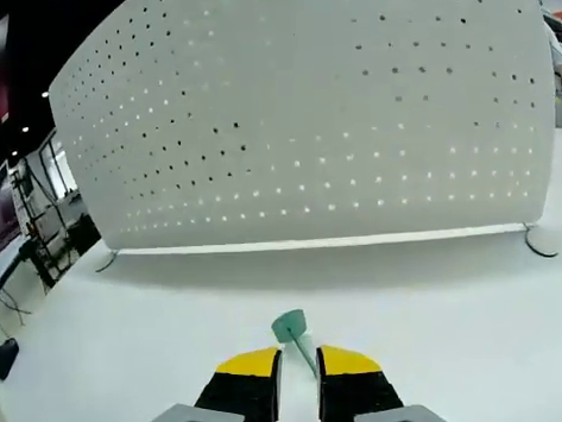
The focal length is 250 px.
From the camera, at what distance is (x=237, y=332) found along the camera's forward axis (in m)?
0.20

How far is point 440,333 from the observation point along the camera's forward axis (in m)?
0.14

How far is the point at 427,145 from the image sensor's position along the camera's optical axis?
0.653 feet

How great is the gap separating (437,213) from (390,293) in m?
0.10

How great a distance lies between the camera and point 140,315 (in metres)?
0.25

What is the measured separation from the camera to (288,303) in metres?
0.22

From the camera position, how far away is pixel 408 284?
0.20m

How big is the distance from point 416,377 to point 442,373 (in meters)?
0.02

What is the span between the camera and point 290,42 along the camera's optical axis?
0.613ft

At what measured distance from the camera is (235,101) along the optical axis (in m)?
0.23

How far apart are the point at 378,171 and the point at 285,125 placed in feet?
0.32

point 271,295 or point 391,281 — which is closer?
point 391,281

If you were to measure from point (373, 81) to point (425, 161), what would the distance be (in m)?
0.09

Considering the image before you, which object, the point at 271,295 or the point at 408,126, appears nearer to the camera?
the point at 408,126

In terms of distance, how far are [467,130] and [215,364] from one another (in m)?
0.30

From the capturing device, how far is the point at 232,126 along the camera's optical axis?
0.24 metres

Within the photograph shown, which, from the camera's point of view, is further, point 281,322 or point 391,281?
point 391,281

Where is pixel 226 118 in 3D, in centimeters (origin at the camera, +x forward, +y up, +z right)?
(23.8, 9.4, -5.6)

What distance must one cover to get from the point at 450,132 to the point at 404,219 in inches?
4.08

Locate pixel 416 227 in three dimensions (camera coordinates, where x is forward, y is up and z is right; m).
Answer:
(0.241, -0.016, 0.145)

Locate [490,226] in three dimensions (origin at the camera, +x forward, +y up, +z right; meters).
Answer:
(0.214, -0.012, 0.239)

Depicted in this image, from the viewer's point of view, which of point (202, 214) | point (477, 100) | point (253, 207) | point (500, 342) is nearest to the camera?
point (500, 342)

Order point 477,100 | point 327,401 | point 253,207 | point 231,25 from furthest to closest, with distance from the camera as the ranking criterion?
point 253,207, point 231,25, point 477,100, point 327,401
